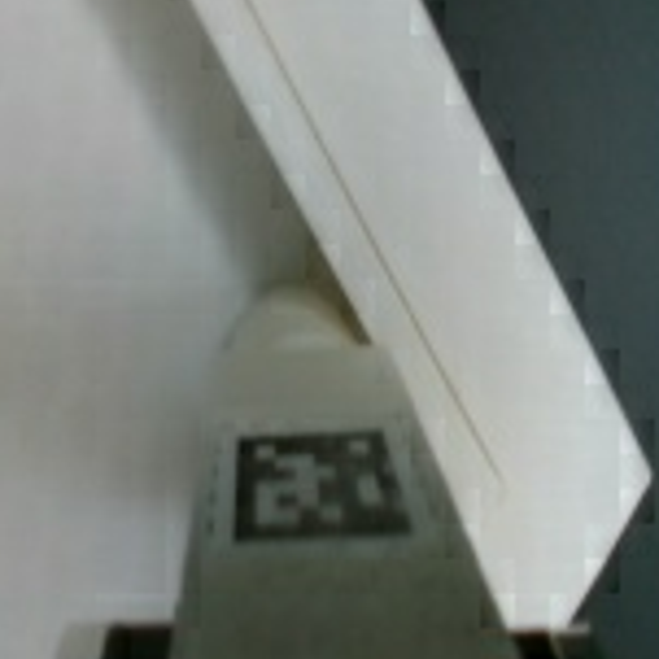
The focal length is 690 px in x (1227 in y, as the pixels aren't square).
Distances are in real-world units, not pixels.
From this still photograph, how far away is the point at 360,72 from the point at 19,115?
2.60 inches

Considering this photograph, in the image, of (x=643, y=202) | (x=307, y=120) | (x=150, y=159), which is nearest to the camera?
(x=307, y=120)

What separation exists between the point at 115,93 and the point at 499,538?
8.5cm

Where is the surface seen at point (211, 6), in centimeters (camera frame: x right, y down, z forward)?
(-1.8, -2.8, 10.5)

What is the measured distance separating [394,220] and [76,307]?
0.06 metres

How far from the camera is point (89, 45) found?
128 mm

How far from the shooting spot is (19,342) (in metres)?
0.13

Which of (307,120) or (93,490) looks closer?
(307,120)

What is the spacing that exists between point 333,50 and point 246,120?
0.03 metres

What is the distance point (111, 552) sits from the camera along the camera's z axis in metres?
0.14

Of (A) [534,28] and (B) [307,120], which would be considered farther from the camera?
(A) [534,28]

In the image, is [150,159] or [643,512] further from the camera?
[643,512]

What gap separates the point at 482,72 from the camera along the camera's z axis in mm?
144

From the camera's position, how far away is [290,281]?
0.453 feet

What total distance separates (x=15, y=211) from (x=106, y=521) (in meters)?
0.04

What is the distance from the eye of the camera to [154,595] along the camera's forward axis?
14.2 cm

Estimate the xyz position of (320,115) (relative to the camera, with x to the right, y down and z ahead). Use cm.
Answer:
(-0.1, -1.9, 11.0)

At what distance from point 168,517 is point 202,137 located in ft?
0.15

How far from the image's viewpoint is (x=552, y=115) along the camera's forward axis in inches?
5.79

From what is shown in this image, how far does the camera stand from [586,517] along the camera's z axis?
12.8 cm

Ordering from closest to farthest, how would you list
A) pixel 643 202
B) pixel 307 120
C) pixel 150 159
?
pixel 307 120 < pixel 150 159 < pixel 643 202

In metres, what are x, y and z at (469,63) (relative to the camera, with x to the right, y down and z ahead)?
(0.028, -0.031, 0.143)

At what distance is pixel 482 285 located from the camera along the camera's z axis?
0.12 m
